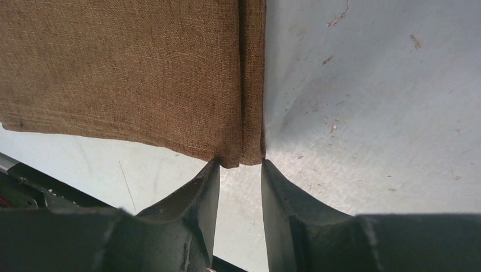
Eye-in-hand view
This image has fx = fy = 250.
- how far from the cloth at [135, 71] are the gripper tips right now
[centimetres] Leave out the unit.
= 8.5
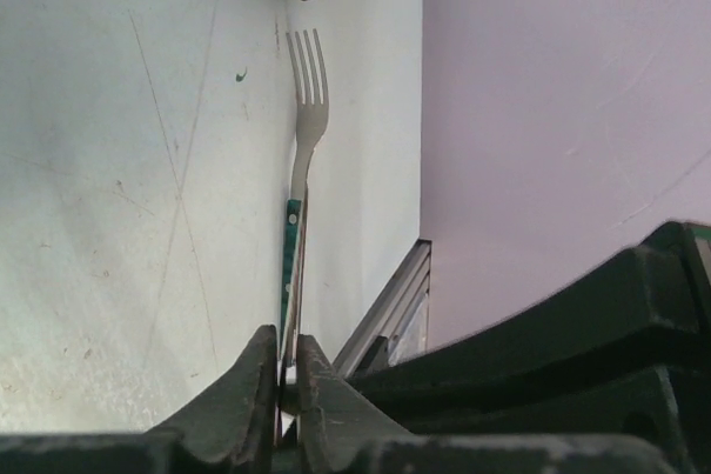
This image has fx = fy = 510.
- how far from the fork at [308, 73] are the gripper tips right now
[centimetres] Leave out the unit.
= 23.1
